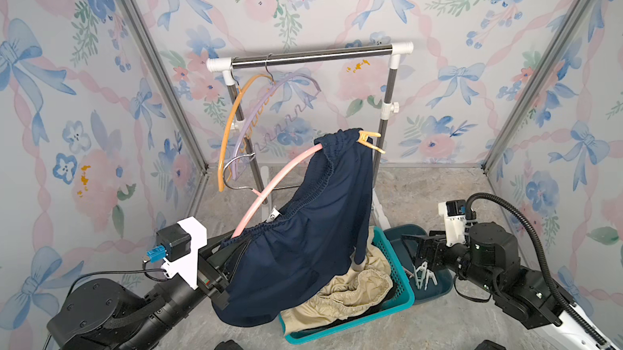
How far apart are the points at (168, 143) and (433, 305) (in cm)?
101.1
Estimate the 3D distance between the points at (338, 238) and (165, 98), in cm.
73.0
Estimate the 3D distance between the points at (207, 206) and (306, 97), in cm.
53.8
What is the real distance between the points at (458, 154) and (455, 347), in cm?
75.2
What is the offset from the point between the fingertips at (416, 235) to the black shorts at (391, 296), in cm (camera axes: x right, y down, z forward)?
-3.4, 18.1, 11.7
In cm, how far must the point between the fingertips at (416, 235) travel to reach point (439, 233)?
5.3
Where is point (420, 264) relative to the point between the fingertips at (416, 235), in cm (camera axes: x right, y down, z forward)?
-1.5, 5.0, -7.8
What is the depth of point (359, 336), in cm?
82.2
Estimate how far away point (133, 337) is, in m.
0.338
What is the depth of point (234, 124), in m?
0.771
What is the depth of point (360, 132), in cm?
52.0
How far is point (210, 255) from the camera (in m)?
0.407
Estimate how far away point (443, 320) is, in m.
0.852
